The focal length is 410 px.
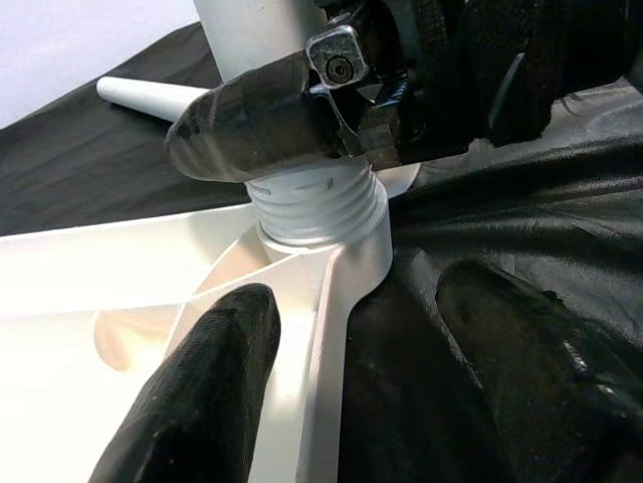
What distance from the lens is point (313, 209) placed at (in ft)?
0.431

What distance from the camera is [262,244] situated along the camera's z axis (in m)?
0.153

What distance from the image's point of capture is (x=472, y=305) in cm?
8.9

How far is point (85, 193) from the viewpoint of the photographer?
0.931 ft

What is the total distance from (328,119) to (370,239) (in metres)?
0.061

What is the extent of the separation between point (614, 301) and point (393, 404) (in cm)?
8.0

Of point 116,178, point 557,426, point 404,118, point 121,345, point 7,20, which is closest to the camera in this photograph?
point 557,426

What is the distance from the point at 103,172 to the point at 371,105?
27.5cm

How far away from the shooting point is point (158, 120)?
0.338 meters

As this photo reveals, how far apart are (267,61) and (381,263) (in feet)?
0.273

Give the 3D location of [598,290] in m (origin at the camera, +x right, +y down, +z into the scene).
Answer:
(0.093, 0.016, 0.137)

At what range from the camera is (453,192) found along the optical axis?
185 mm

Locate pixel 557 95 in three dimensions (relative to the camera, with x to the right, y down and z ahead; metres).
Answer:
(0.043, -0.027, 0.075)

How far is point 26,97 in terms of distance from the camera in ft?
1.656

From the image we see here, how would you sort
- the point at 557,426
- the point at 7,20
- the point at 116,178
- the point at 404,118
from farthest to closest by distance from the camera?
the point at 7,20 → the point at 116,178 → the point at 404,118 → the point at 557,426

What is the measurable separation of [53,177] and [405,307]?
30.4cm

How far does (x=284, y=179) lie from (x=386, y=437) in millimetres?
83

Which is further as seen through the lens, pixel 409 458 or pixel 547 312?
pixel 409 458

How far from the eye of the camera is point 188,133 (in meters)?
0.110

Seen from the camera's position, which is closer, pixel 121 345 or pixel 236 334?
pixel 236 334

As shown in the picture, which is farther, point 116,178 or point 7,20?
point 7,20

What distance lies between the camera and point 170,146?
0.120 m

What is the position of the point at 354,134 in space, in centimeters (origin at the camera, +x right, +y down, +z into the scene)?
(0.7, -2.5, 9.3)
